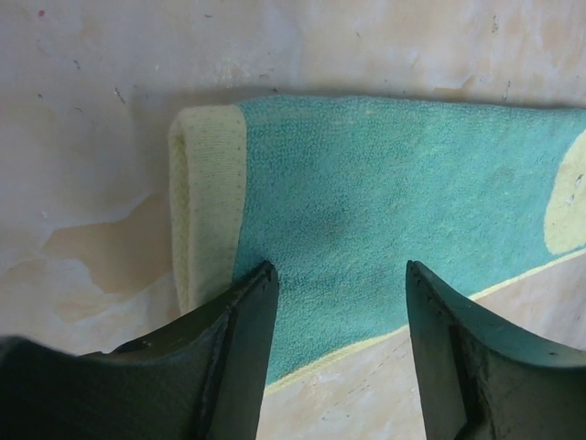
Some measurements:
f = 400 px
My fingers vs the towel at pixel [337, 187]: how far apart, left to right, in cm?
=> Left 0.1 centimetres.
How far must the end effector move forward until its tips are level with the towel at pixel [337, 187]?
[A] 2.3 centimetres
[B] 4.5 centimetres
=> A
